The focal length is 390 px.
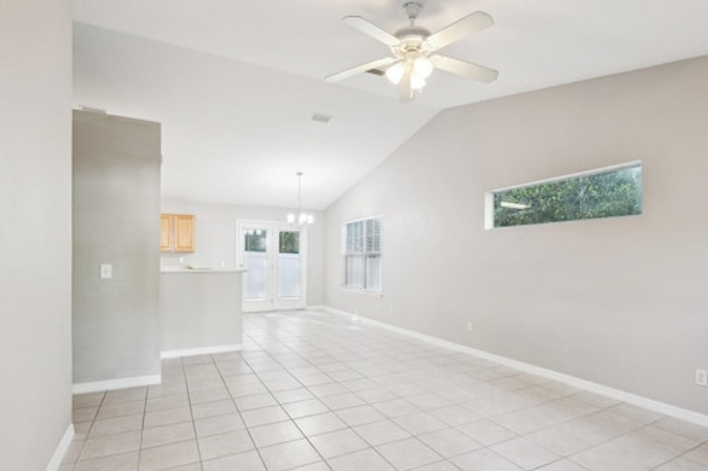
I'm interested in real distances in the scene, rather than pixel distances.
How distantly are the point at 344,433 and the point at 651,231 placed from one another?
9.92 ft

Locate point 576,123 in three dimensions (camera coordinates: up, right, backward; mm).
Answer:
(1109, 2217, -3832)

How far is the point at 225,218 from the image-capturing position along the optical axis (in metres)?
8.50

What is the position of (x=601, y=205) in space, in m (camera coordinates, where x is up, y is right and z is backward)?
(0.28, 2.39, -3.64)

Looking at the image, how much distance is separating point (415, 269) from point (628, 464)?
3.99 metres

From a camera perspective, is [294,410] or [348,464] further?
[294,410]

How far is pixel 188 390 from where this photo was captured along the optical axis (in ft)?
12.0

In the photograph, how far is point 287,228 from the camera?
9.10 meters

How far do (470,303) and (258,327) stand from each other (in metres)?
3.77

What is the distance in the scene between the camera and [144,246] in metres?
3.82

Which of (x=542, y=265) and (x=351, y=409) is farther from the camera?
(x=542, y=265)

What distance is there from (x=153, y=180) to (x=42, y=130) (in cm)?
176

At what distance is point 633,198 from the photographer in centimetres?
338

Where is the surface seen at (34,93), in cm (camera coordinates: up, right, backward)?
(69, -156, -204)

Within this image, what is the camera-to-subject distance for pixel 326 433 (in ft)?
8.97

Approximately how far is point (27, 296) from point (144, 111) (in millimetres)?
3729

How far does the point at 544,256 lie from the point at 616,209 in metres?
0.83

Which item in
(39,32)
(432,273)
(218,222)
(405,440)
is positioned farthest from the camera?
(218,222)

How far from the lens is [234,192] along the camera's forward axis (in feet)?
26.0

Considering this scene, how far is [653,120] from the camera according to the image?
322 cm

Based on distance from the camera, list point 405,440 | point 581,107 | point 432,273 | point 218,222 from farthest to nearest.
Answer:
point 218,222 → point 432,273 → point 581,107 → point 405,440

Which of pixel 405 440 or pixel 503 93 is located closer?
pixel 405 440

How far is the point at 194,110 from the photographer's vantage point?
16.4 ft
